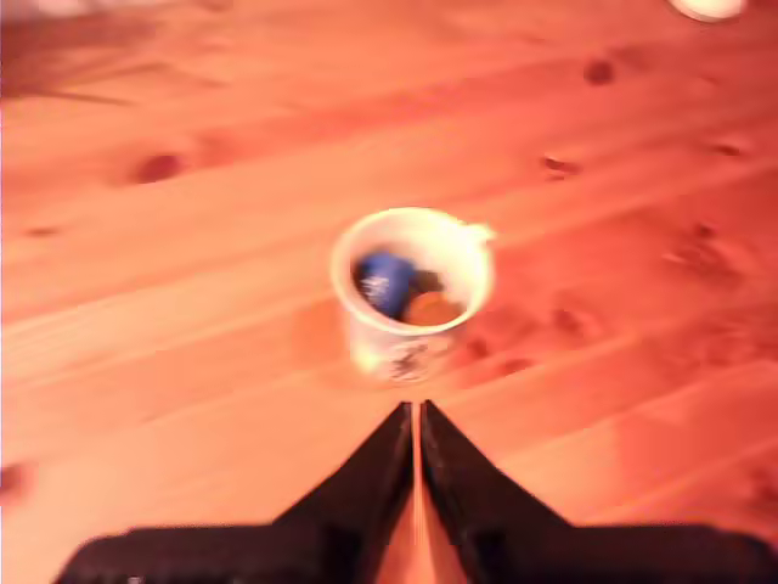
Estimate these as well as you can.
**Check whether the cup near 390,349 measures more than 0.04 m from side to side.
(1) No (2) Yes**
2

**Depth of the cup near 390,349 from the viewer?
(1) 0.435 m (2) 0.298 m**
2

